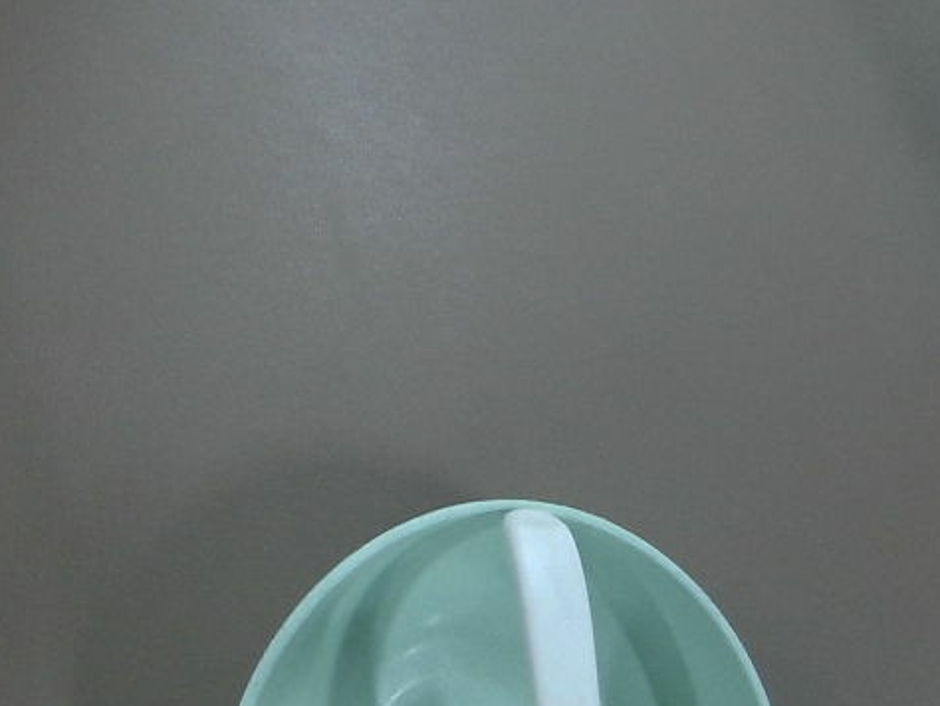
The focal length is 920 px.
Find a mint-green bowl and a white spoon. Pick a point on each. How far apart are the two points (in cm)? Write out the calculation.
Mint-green bowl: pixel (296, 689), depth: about 21.7 cm
White spoon: pixel (552, 669), depth: about 19.7 cm
Difference in the image plane: about 5.9 cm
Depth difference = 21.7 - 19.7 = 2.0 cm
Straight-line distance = sqrt(difference in the image plane^2 + depth difference^2) = sqrt(5.9^2 + 2.0^2) = 6.2 cm
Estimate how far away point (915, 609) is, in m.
0.315
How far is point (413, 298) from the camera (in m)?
0.294
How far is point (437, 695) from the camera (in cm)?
25.3
